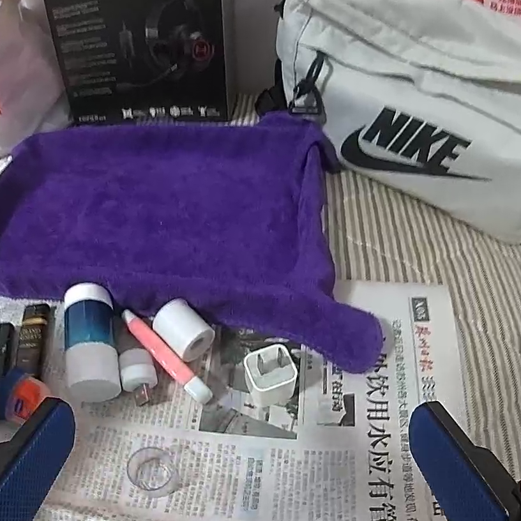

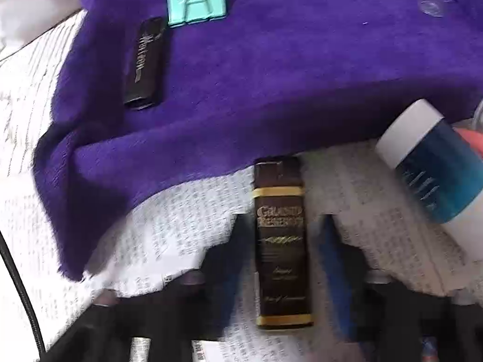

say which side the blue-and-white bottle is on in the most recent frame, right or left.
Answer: right
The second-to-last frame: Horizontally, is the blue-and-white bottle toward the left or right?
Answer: left
